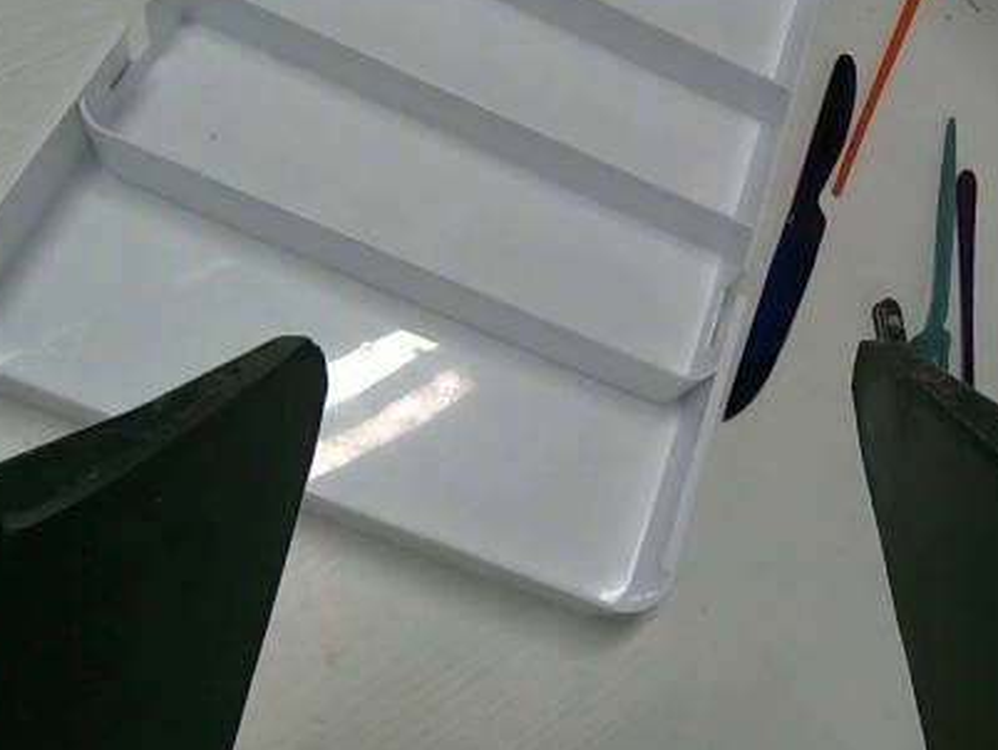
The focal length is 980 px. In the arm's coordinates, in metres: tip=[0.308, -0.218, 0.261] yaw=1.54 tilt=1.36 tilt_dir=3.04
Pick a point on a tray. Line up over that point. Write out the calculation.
Tray: at (448, 117)
Where the gripper would land: (394, 577)
Offset right in the image: about 0.001 m
Offset up in the image: about 0.189 m
Image right, in the arm's axes = (cos(yaw), sin(yaw)) = (cos(1.54), sin(1.54)) = (0.031, 1.000)
Image up, in the arm's axes = (-sin(yaw), cos(yaw)) = (-1.000, 0.031)
Move = offset right * image right + offset up * image up = 0.001 * (0.031, 1.000) + 0.189 * (-1.000, 0.031) = (-0.189, 0.007) m
Goal = tip + move = (0.308, -0.218) + (-0.189, 0.007) = (0.119, -0.211) m
Length of the move = sqrt((-0.189)^2 + 0.007^2) = 0.189 m
Lined up before the move (within 0.02 m)? 0.189 >= 0.02, so no
